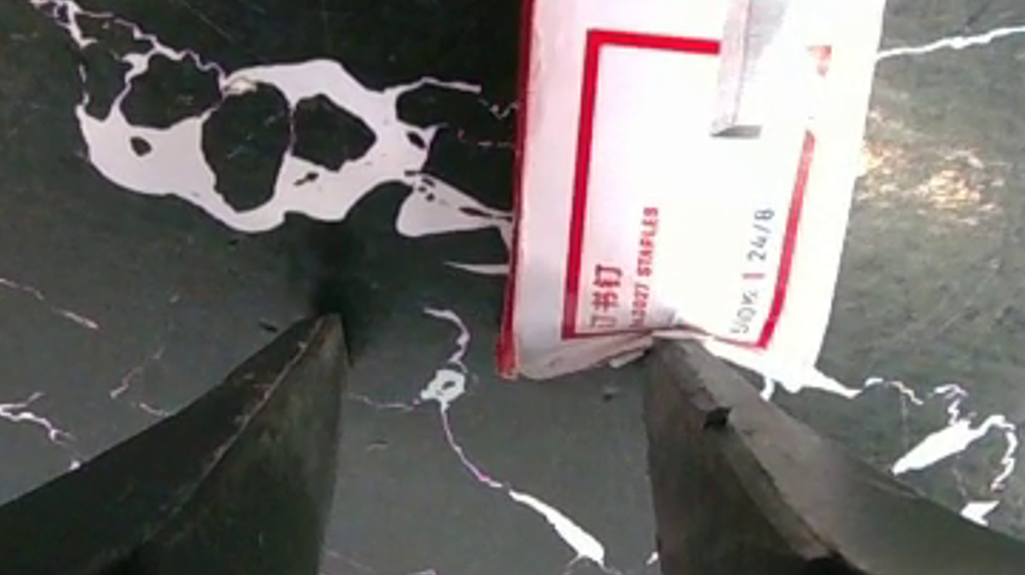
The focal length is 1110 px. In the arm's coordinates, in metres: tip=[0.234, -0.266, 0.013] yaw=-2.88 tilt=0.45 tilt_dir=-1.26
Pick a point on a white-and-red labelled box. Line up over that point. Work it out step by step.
White-and-red labelled box: pixel (661, 226)
Going straight down, the gripper lands at: (491, 338)
Error right in the picture ≈ 0.021 m
Error up in the picture ≈ 0.022 m
Picture right, in the arm's axes = (cos(yaw), sin(yaw)) = (cos(-2.88), sin(-2.88)) = (-0.966, -0.259)
Picture up, in the arm's axes = (-sin(yaw), cos(yaw)) = (0.259, -0.966)
Move = error right * picture right + error up * picture up = 0.021 * (-0.966, -0.259) + 0.022 * (0.259, -0.966) = (-0.015, -0.027) m
Goal = tip + move = (0.234, -0.266) + (-0.015, -0.027) = (0.219, -0.293) m
Length of the move = sqrt((-0.015)^2 + (-0.027)^2) = 0.031 m
Lined up before the move (within 0.02 m)? 0.031 >= 0.02, so no
